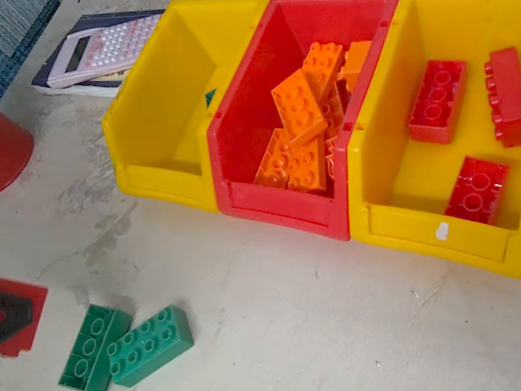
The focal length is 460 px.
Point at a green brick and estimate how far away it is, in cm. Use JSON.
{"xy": [160, 341], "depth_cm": 36.0}
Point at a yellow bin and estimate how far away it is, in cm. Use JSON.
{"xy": [448, 22], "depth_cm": 34.7}
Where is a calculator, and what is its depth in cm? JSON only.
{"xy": [97, 53], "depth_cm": 56.1}
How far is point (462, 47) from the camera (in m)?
0.362
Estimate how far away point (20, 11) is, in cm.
72.9
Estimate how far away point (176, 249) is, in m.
0.420
